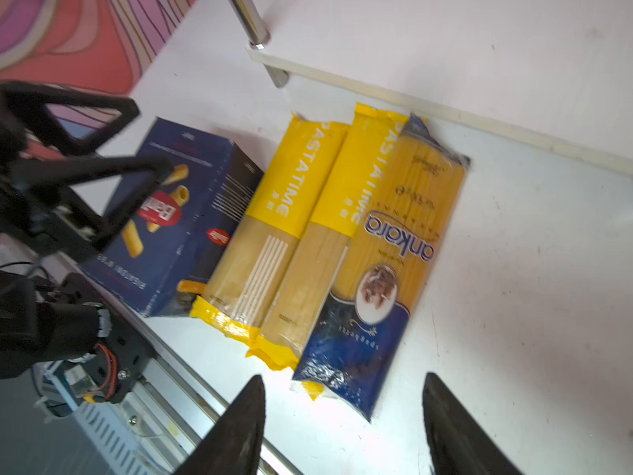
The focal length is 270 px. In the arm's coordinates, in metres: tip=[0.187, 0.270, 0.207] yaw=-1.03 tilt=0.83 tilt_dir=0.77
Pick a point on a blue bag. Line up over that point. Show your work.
Blue bag: at (381, 254)
Spot straight below the gripper: (380, 354)
Offset right in the picture ≈ 0.006 m
Offset up in the picture ≈ 0.088 m
Picture right, in the arm's axes = (cos(yaw), sin(yaw)) = (cos(-1.03), sin(-1.03)) = (0.515, -0.857)
Picture up, in the arm's axes = (-sin(yaw), cos(yaw)) = (0.857, 0.515)
Move = offset right × picture right + offset up × picture up = 0.006 × (0.515, -0.857) + 0.088 × (0.857, 0.515) = (0.079, 0.040) m
Target = tip + move = (0.187, 0.270) + (0.079, 0.040) = (0.266, 0.310) m
Length of the move = √(0.079² + 0.040²) = 0.089 m
Lined up before the move (within 0.02 m)? 0.089 ≥ 0.02, so no
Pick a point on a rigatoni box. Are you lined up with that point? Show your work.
Rigatoni box: at (180, 230)
Spot straight below the gripper: (380, 354)
Offset right in the picture ≈ -0.204 m
Offset up in the picture ≈ 0.119 m
Picture right, in the arm's axes = (cos(yaw), sin(yaw)) = (cos(-1.03), sin(-1.03)) = (0.515, -0.857)
Picture up, in the arm's axes = (-sin(yaw), cos(yaw)) = (0.857, 0.515)
Move = offset right × picture right + offset up × picture up = -0.204 × (0.515, -0.857) + 0.119 × (0.857, 0.515) = (-0.003, 0.236) m
Target = tip + move = (0.187, 0.270) + (-0.003, 0.236) = (0.184, 0.506) m
Length of the move = √((-0.003)² + 0.236²) = 0.236 m
Lined up (within 0.02 m)? 0.236 ≥ 0.02, so no
